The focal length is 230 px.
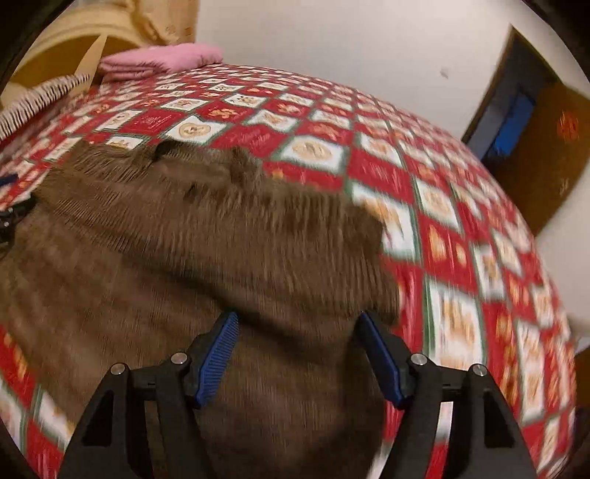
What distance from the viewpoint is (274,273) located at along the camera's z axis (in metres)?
0.147

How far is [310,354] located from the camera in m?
0.118

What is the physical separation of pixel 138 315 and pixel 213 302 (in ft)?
0.168

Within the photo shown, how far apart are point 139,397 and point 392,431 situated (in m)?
0.138

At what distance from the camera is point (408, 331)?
0.147m

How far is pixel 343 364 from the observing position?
0.384ft

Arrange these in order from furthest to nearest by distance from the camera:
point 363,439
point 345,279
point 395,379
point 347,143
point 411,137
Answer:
point 411,137
point 347,143
point 345,279
point 363,439
point 395,379

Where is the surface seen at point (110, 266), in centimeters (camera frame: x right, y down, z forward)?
(-13.2, 0.9, 12.0)

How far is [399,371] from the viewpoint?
0.068 metres

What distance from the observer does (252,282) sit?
0.140m

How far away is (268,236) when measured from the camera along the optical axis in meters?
0.164

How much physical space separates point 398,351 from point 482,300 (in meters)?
0.203

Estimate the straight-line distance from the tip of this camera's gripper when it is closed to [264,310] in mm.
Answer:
20

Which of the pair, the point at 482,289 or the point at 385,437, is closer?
the point at 385,437

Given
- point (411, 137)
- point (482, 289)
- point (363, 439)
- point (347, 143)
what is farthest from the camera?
point (411, 137)

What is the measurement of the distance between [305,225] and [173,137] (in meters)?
0.251

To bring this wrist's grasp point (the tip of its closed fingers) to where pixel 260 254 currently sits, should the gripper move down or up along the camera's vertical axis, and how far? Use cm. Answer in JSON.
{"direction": "up", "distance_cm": 3.6}

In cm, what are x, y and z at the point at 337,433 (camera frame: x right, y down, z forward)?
(2.2, 9.6, 9.2)

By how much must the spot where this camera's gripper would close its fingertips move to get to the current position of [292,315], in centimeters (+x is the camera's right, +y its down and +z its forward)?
(-0.4, 0.0, 0.1)

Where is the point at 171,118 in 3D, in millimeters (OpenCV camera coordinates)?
(-214, -231, 292)

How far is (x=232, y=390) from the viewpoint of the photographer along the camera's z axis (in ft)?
0.321

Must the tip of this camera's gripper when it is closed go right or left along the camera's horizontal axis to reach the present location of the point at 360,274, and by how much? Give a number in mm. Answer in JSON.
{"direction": "right", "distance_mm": 45}

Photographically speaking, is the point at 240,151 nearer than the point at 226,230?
No

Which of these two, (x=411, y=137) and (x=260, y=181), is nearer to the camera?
(x=260, y=181)

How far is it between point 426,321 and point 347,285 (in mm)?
79

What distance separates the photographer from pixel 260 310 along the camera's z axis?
0.424 feet

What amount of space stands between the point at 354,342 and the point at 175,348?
0.104 metres
